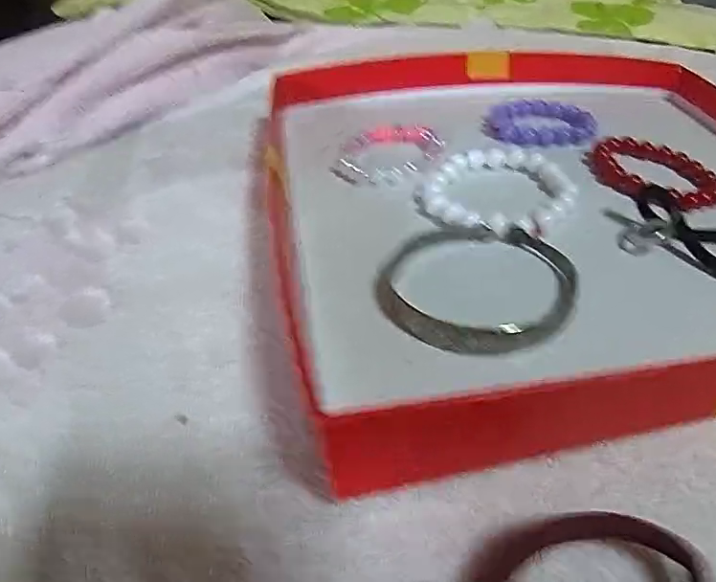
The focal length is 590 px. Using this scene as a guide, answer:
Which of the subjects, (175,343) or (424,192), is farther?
(424,192)

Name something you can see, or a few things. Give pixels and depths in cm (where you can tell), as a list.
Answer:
- white bead bracelet [499,186]
- small silver ring [633,238]
- pale pink blanket [19,469]: 16.2 cm

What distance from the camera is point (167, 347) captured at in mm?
198

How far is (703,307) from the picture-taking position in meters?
0.182

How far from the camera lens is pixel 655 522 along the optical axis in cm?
12.4

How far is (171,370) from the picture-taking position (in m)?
0.189

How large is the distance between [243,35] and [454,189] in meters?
0.328

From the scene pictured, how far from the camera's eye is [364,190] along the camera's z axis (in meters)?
0.253

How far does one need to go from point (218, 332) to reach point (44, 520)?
0.085 metres

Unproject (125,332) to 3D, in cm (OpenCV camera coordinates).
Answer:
(-8.6, 1.0, 20.7)

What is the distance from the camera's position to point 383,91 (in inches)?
13.41

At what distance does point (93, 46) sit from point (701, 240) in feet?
1.518

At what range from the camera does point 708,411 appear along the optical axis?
14.3 cm

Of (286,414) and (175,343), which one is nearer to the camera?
(286,414)

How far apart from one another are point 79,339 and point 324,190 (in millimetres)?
117

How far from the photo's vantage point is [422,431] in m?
0.127

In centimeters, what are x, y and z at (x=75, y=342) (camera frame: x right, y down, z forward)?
(-10.8, 1.2, 20.6)
